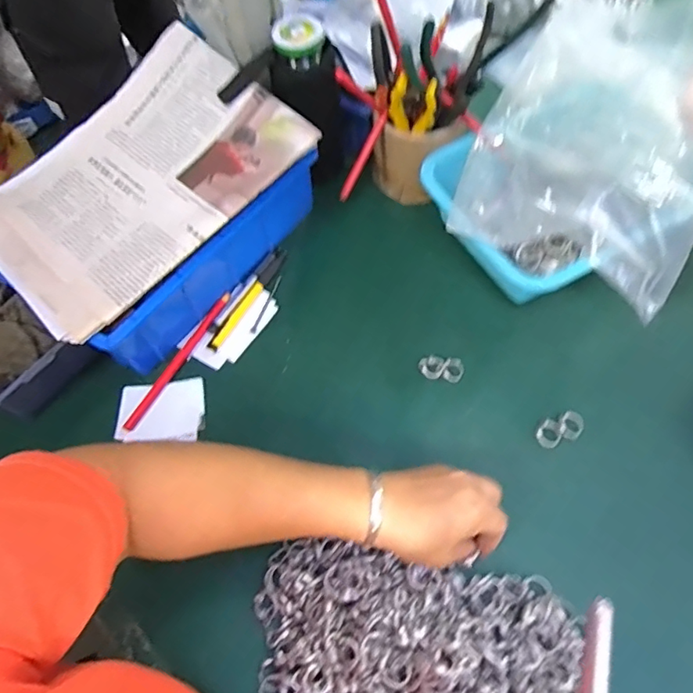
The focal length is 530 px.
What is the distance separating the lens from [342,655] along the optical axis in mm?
374

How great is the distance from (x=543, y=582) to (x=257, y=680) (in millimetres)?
228

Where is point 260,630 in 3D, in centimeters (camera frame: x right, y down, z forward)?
(-6.6, 21.8, 40.9)

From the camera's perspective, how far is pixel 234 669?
0.396 meters

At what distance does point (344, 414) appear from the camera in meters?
0.499

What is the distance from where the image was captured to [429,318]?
538 mm

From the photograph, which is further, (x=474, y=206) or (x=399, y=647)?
(x=474, y=206)

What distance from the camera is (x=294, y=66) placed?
1.702 ft

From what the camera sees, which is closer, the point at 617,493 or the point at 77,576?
the point at 77,576

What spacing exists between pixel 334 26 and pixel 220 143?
0.688 ft

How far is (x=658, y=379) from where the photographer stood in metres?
0.492

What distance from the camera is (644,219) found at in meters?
0.424

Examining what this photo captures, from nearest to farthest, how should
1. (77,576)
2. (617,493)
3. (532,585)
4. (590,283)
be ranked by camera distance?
(77,576)
(532,585)
(617,493)
(590,283)

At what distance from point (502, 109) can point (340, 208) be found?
198mm

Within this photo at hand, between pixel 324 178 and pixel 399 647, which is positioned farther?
pixel 324 178

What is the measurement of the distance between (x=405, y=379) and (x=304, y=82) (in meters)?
0.311

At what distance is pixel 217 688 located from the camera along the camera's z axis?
39.0 cm

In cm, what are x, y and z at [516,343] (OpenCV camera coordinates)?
(16.4, -0.3, 51.3)

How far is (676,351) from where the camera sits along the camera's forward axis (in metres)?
0.503

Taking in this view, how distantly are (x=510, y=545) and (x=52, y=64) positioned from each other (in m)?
1.316

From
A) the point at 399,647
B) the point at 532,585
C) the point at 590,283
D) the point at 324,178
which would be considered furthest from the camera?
the point at 324,178

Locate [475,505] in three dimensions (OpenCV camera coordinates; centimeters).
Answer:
(9.0, 11.2, 37.3)

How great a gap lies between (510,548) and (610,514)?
3.82 inches
